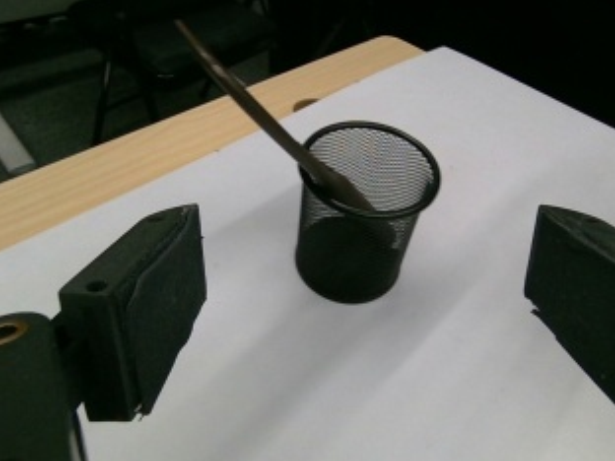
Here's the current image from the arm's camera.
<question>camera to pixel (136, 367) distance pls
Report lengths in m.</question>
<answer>0.074 metres, roughly.</answer>
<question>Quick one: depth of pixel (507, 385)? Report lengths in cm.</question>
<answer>Somewhere near 27.8 centimetres.</answer>
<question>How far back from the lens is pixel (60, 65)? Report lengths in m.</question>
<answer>1.680 metres from the camera.</answer>
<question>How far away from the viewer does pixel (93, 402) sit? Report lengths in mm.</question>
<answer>That's 75 millimetres.</answer>
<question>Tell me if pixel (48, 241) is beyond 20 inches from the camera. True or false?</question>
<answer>False.</answer>
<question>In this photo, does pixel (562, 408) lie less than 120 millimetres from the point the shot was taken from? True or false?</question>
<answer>False.</answer>
